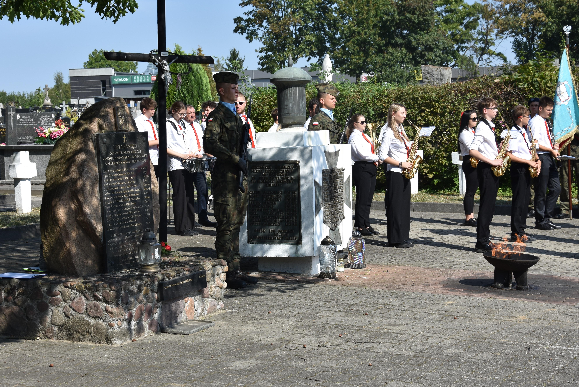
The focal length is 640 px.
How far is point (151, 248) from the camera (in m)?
5.76
